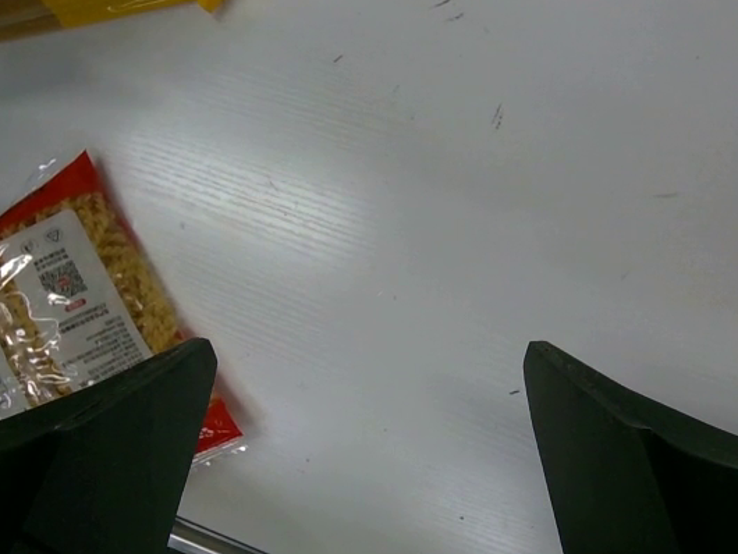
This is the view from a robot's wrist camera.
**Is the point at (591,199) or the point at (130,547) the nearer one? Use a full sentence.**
Looking at the point at (591,199) and the point at (130,547), what sits nearer the lens is the point at (130,547).

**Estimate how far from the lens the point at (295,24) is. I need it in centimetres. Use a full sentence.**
The estimated depth of the point at (295,24) from the camera is 38.3 centimeters.

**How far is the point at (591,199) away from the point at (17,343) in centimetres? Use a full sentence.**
A string stretched from the point at (591,199) to the point at (17,343) would measure 38.0 centimeters.

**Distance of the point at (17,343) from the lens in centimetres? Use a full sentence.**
The camera sees the point at (17,343) at a depth of 35.1 centimeters.

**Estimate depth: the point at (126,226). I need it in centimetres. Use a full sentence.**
Looking through the camera, the point at (126,226) is about 39.6 centimeters away.

